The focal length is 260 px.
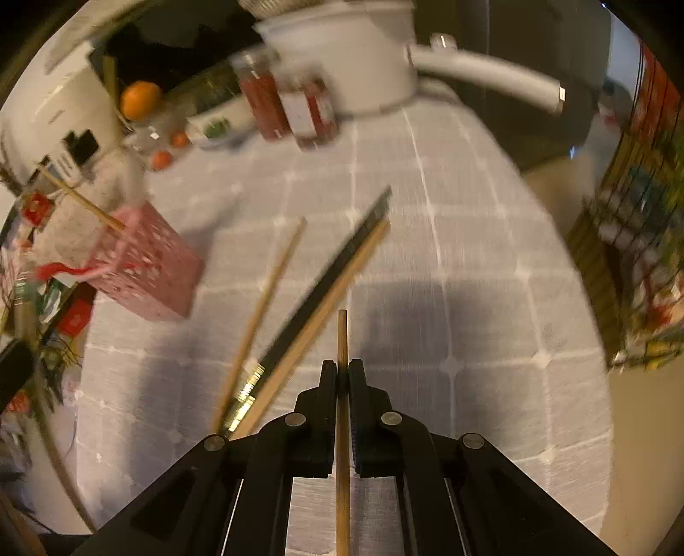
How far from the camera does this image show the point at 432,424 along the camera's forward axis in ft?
0.48

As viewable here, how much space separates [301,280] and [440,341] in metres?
0.12

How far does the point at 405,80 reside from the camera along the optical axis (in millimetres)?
265

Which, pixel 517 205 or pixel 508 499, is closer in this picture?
pixel 508 499

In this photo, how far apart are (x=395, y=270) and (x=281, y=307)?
9.4 centimetres

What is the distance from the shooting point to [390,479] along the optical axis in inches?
5.37

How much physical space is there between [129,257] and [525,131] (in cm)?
82.8

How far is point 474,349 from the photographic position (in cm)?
16.3

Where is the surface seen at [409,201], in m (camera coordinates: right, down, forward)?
(0.061, -0.093, 0.229)

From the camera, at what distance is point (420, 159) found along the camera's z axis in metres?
0.25

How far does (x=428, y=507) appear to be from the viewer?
44mm

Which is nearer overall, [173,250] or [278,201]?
[173,250]

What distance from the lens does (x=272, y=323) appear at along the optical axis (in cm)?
20.0

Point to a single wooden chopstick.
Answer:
[342, 338]

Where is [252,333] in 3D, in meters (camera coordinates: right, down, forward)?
(-0.072, 0.026, 0.196)

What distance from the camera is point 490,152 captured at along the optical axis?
24.0 cm

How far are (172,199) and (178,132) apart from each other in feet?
0.64

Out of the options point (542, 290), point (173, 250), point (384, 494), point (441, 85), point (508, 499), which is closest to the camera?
point (508, 499)
